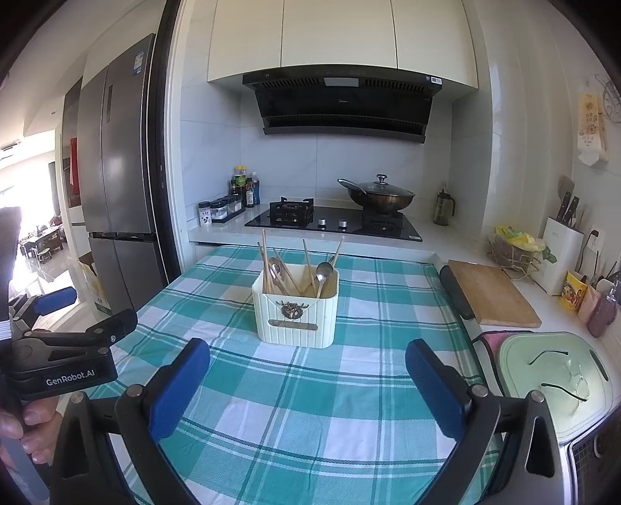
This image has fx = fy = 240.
Prompt: I need to know: is pixel (455, 148) over 50 centimetres from the camera? True or false?
Response: True

Prompt: Distance of pixel (324, 154) from the lens?
Response: 124.5 centimetres

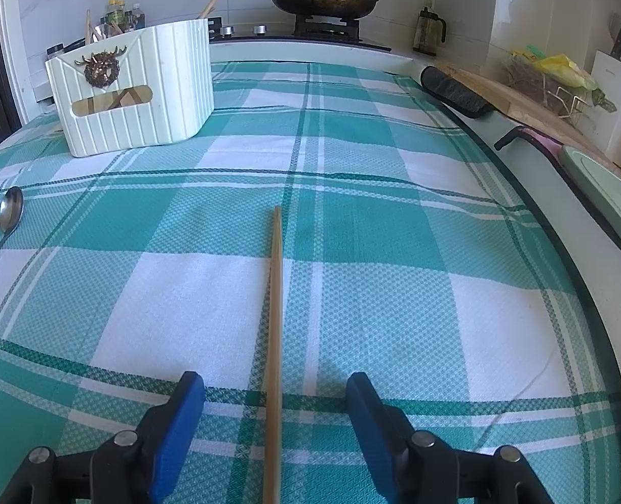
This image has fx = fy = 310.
Prompt: I need to know: is pixel (410, 112) over 30 centimetres from the camera? True or false?
Response: True

Prompt: Distance of pixel (493, 347) from the lens?
Response: 13.7 centimetres

